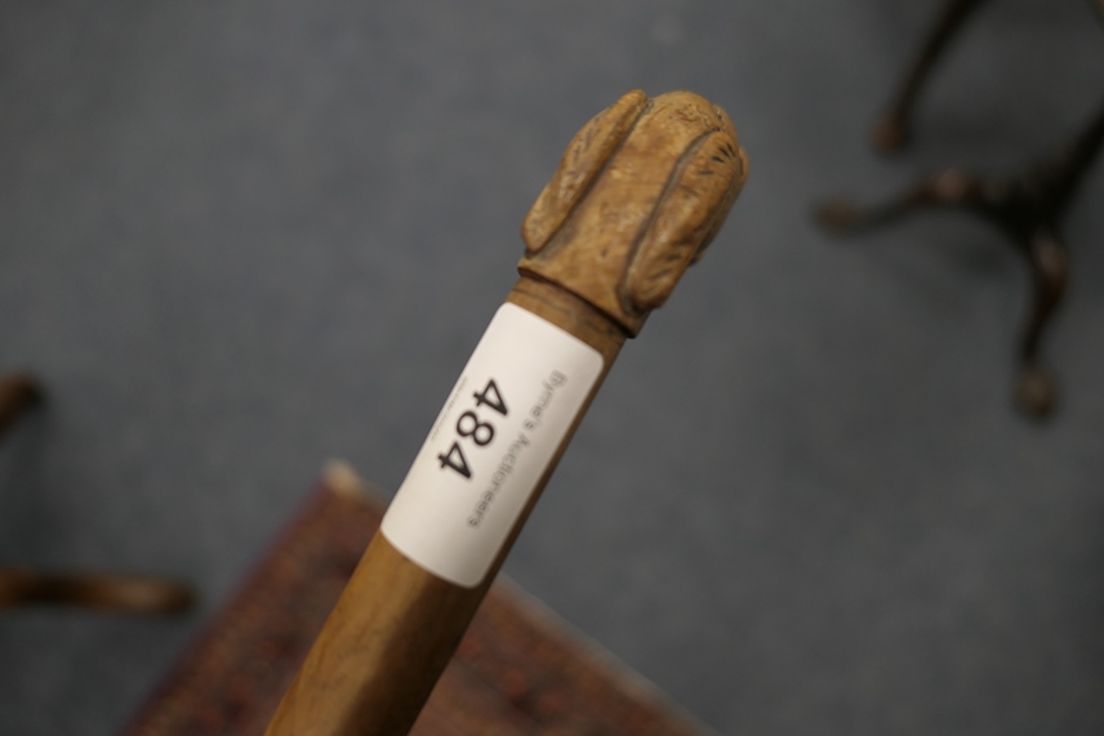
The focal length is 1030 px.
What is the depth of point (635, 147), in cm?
20.2
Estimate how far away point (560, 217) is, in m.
0.199
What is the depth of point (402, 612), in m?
0.199
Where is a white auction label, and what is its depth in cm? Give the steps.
Location: (490, 446)
Endpoints: (424, 565), (556, 327)
Apparent size = sqrt((556 - 424)^2 + (565 - 327)^2) = 272 px
Physical size ≈ 5.2 cm
Depth = focal length * physical size / apparent size = 1030 * 5.2 / 272 = 19.7 cm
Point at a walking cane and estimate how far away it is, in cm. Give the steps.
Location: (522, 401)
Endpoints: (329, 732), (698, 97)
Apparent size = sqrt((698 - 329)^2 + (732 - 97)^2) = 734 px
Physical size ≈ 14.2 cm
Depth = focal length * physical size / apparent size = 1030 * 14.2 / 734 = 19.9 cm
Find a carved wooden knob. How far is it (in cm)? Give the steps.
Location: (636, 203)
Endpoints: (567, 289), (714, 107)
Apparent size = sqrt((714 - 567)^2 + (289 - 107)^2) = 234 px
Physical size ≈ 4.5 cm
Depth = focal length * physical size / apparent size = 1030 * 4.5 / 234 = 19.8 cm
